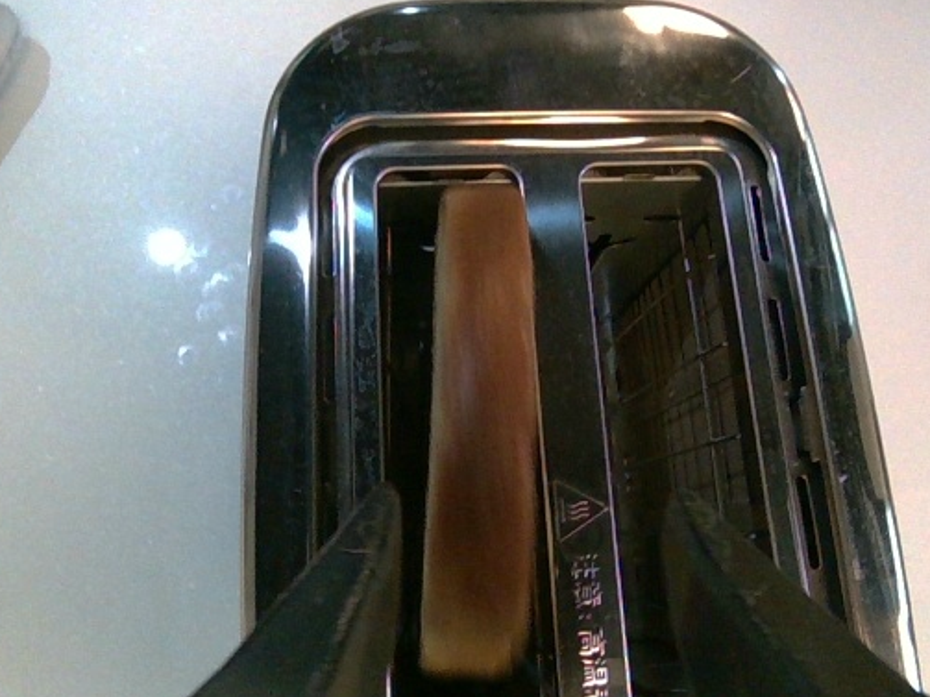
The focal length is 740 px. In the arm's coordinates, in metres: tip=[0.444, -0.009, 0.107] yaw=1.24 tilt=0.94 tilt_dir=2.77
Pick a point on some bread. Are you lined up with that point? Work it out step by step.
Bread: pixel (479, 431)
Spot straight below the gripper: (494, 562)
Offset right in the image ≈ -0.004 m
Offset up in the image ≈ 0.026 m
Image right, in the arm's axes = (cos(yaw), sin(yaw)) = (cos(1.24), sin(1.24)) = (0.325, 0.946)
Image up, in the arm's axes = (-sin(yaw), cos(yaw)) = (-0.946, 0.325)
Move = offset right × image right + offset up × image up = -0.004 × (0.325, 0.946) + 0.026 × (-0.946, 0.325) = (-0.026, 0.005) m
Target = tip + move = (0.444, -0.009) + (-0.026, 0.005) = (0.418, -0.004) m
Distance to move = √((-0.026)² + 0.005²) = 0.026 m
Lined up (within 0.02 m)? 0.026 ≥ 0.02, so no
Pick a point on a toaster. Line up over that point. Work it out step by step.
Toaster: pixel (305, 154)
Spot straight below the gripper: (494, 562)
Offset right in the image ≈ -0.049 m
Offset up in the image ≈ 0.100 m
Image right, in the arm's axes = (cos(yaw), sin(yaw)) = (cos(1.24), sin(1.24)) = (0.325, 0.946)
Image up, in the arm's axes = (-sin(yaw), cos(yaw)) = (-0.946, 0.325)
Move = offset right × image right + offset up × image up = -0.049 × (0.325, 0.946) + 0.100 × (-0.946, 0.325) = (-0.111, -0.014) m
Target = tip + move = (0.444, -0.009) + (-0.111, -0.014) = (0.333, -0.023) m
Distance to move = √((-0.111)² + (-0.014)²) = 0.112 m
Already lined up (within 0.02 m)? 0.112 ≥ 0.02, so no
